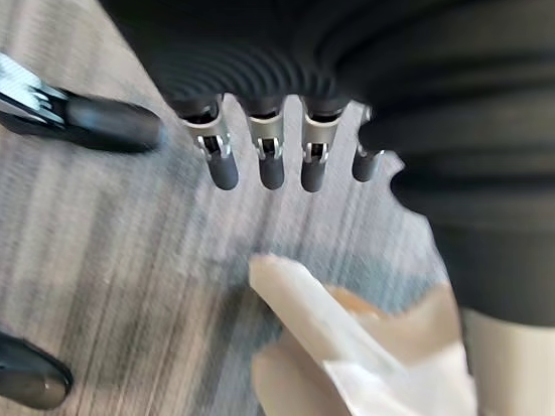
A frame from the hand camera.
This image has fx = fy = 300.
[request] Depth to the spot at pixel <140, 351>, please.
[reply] Its depth is about 0.525m.
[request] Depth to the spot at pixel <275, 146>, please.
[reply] Its depth is about 0.156m.
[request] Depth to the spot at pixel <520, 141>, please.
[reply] Its depth is about 0.047m.
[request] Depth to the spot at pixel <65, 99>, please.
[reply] Its depth is about 0.440m.
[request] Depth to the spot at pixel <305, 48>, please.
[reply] Its depth is about 0.065m.
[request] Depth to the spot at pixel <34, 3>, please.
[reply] Its depth is about 0.444m.
